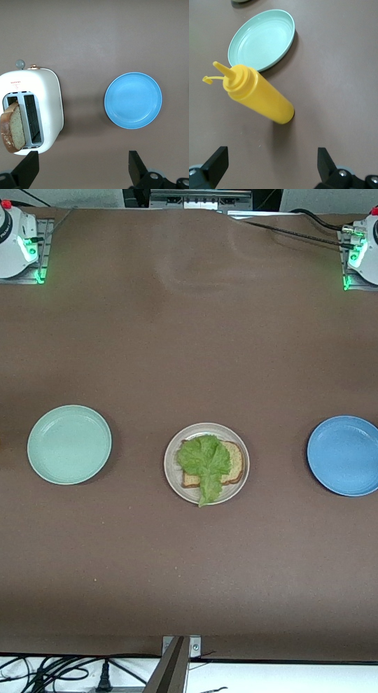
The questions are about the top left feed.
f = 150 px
Tell me if the blue plate near [133, 100] would slide into a 50cm opening without touching the sides. Yes or no?

yes

Camera distance of the blue plate near [133, 100]? A rough figure will do.

54cm

